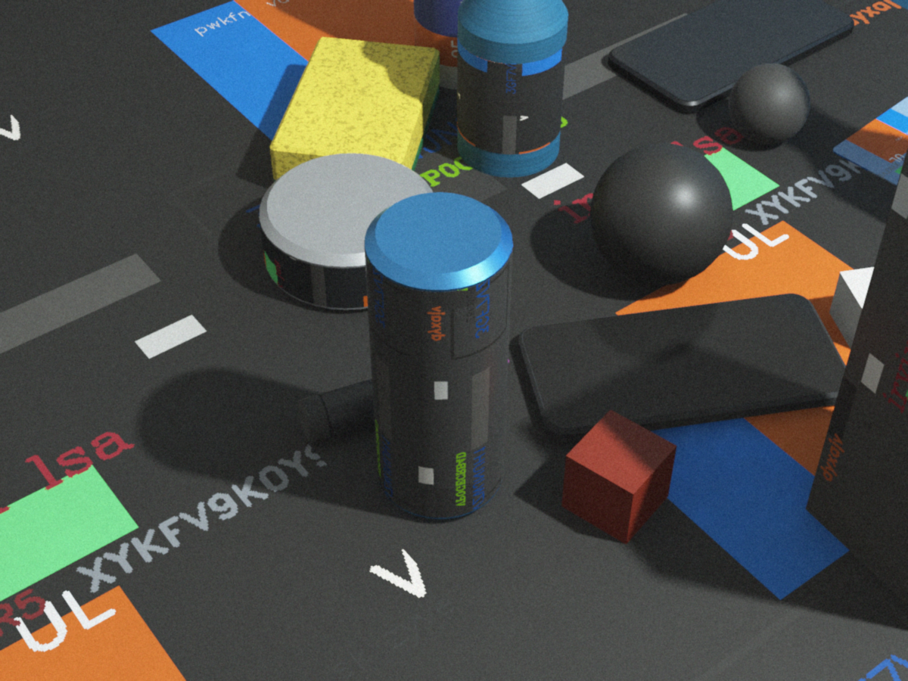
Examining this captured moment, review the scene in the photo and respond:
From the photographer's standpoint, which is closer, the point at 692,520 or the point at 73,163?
the point at 692,520

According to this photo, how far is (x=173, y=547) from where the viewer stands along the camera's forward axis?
0.56 m

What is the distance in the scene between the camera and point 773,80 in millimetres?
726

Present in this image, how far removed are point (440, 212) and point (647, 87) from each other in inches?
12.70

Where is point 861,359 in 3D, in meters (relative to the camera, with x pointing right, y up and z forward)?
(0.148, -0.007, 0.506)

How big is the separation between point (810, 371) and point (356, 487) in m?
0.21

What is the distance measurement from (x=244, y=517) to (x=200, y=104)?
0.30 m

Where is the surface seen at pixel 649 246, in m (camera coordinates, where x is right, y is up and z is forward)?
(0.089, 0.043, 0.632)

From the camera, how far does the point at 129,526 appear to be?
0.57 meters

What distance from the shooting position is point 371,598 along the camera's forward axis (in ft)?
1.78

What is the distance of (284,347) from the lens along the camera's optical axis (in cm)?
64.2

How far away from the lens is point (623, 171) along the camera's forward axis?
2.098 feet

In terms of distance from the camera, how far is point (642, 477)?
545 millimetres

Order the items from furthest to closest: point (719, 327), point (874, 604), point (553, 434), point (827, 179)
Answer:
point (827, 179)
point (719, 327)
point (553, 434)
point (874, 604)

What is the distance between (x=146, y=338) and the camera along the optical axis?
2.121 ft

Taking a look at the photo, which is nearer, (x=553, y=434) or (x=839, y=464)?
(x=839, y=464)

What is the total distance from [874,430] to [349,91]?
350mm

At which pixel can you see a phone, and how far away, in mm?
[682,365], 623 mm
